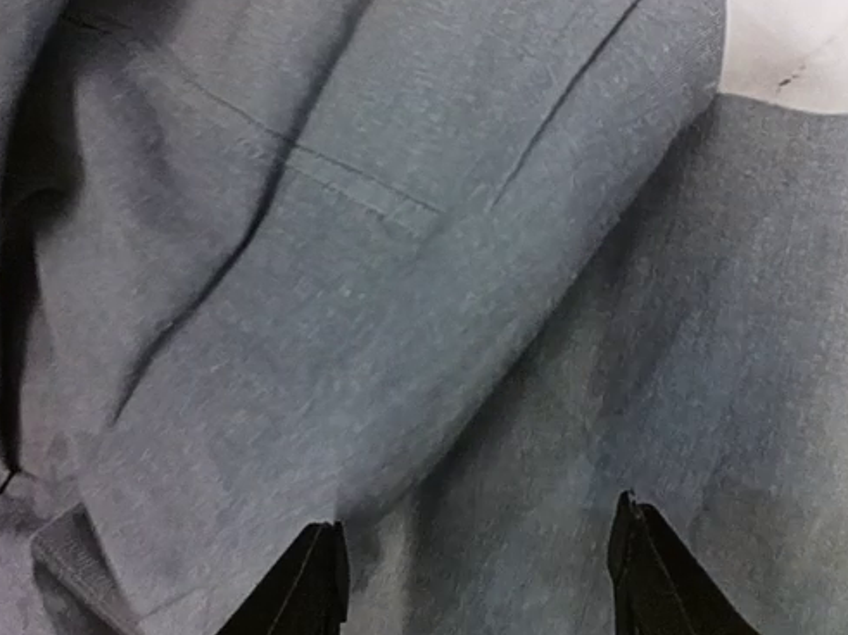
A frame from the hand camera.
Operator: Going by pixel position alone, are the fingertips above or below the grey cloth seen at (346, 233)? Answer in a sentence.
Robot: In the image, the fingertips are below the grey cloth seen at (346, 233).
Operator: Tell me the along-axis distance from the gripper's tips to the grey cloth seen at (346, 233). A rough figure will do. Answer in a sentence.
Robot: Along the gripper's pointing direction, the grey cloth seen at (346, 233) lies ahead of the fingertips by 0.07 m.
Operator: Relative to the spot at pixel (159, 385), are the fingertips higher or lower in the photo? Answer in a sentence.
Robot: In the photo, the fingertips appear lower than the spot at pixel (159, 385).
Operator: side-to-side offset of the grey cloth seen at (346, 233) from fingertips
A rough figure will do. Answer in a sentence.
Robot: Taken left-right from the claw, the grey cloth seen at (346, 233) is located 0.03 m to the left.
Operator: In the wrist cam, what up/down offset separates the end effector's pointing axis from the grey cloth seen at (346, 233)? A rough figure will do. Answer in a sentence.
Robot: In the wrist view, the vertical jog that puts the tool tip in line with the grey cloth seen at (346, 233) is 0.03 m up.
